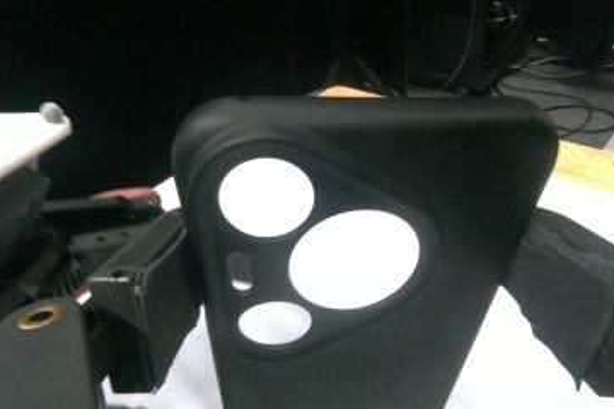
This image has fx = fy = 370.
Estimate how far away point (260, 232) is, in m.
0.074
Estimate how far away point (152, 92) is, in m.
1.024
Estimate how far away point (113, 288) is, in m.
0.064
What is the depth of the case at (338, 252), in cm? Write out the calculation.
Physical size ≈ 7.0 cm
Opposite edges: (193, 252), (512, 252)
Size in pixels = 512 - 193 = 319 px
Distance = focal length · physical size / size in pixels = 370 · 7.0 / 319 = 8.1 cm
